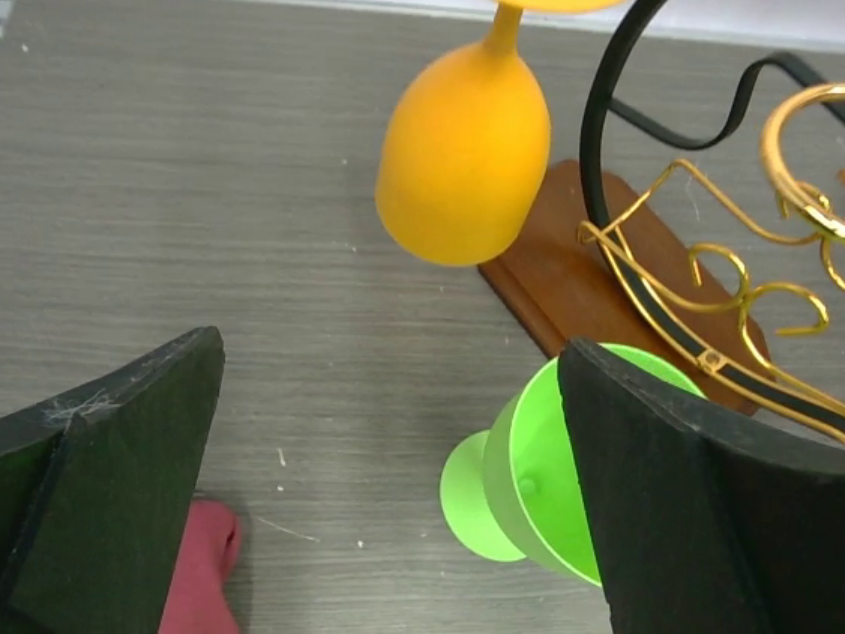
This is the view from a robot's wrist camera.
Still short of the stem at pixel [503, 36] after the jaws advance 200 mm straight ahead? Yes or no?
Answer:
no
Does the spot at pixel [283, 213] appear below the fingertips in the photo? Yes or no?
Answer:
no
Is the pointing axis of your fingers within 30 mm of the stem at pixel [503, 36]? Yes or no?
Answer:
no
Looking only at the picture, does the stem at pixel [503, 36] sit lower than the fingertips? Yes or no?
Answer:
no
